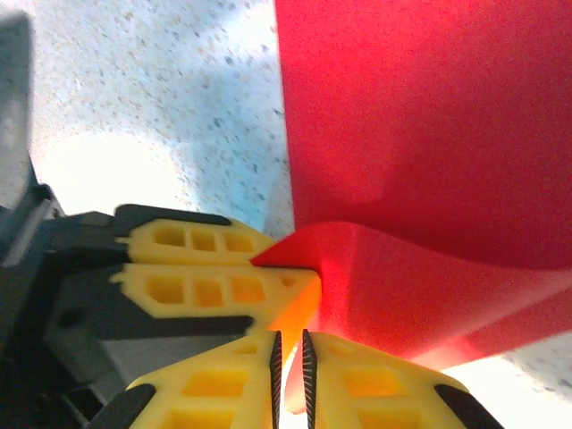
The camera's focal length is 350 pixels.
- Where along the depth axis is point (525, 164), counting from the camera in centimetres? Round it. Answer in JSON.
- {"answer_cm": 7}
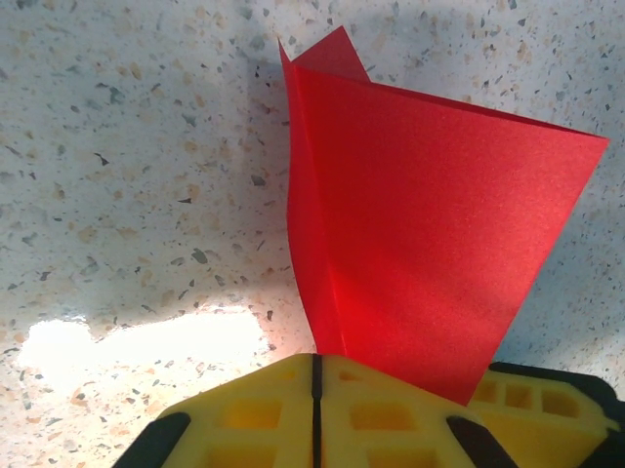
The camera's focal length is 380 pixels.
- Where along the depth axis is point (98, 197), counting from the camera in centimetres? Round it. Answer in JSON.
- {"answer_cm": 9}
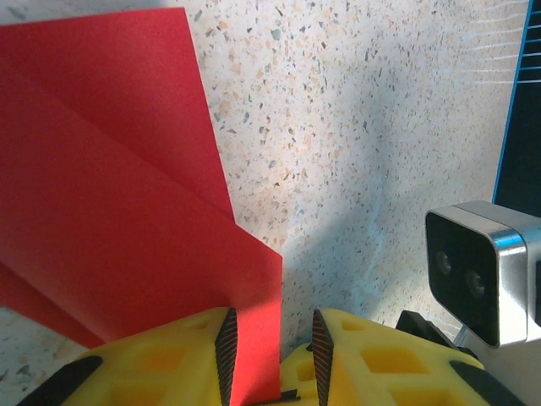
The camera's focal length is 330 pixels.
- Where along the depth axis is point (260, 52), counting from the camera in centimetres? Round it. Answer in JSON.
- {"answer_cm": 11}
